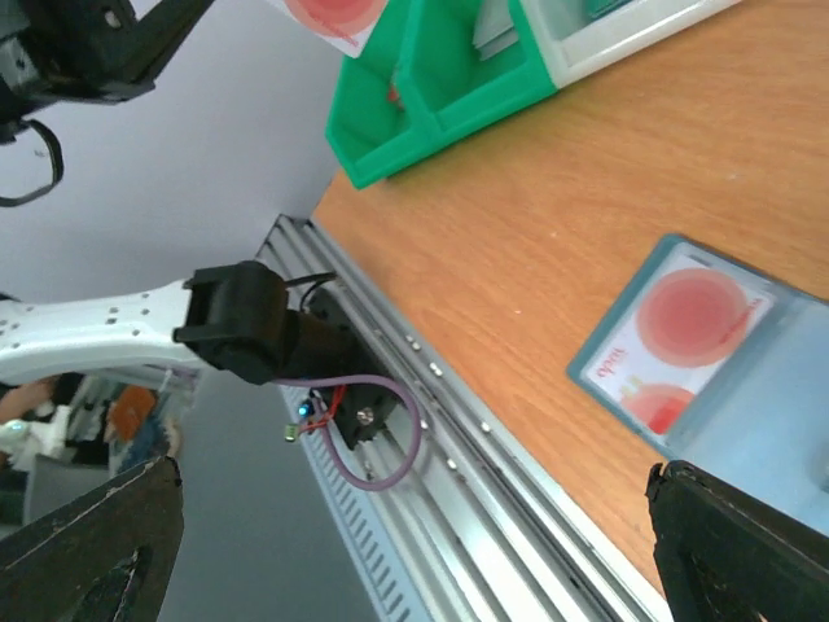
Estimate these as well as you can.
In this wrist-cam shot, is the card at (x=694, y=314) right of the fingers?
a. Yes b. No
a
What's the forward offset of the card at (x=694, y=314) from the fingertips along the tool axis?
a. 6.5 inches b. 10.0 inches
a
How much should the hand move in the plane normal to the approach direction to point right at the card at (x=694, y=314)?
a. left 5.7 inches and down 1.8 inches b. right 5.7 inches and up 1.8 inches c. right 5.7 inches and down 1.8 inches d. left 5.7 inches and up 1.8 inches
c
